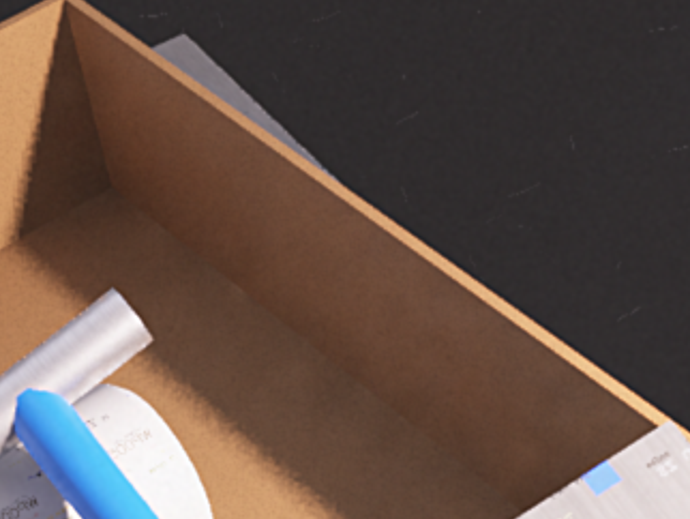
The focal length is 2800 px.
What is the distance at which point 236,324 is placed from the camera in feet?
4.363

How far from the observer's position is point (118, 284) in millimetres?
1368

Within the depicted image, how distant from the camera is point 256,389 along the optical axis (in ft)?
4.237

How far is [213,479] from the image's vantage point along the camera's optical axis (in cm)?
124.8

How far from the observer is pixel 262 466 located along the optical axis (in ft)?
4.101

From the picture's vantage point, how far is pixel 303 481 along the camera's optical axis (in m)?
1.238

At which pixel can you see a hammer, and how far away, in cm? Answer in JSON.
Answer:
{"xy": [103, 498], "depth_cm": 108.6}

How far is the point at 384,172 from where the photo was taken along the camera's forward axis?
2.753 metres

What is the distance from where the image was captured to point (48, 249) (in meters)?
1.398

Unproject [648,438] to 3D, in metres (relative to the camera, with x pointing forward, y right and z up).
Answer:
(0.946, 0.102, -0.060)
